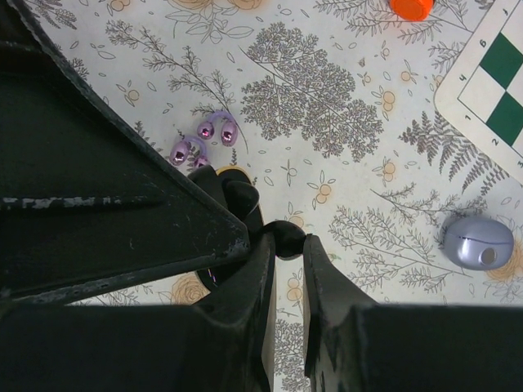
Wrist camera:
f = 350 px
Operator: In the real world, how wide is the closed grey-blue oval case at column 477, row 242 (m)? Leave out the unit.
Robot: 0.061
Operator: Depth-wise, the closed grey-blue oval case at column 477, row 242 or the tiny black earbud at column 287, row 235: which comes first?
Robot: tiny black earbud
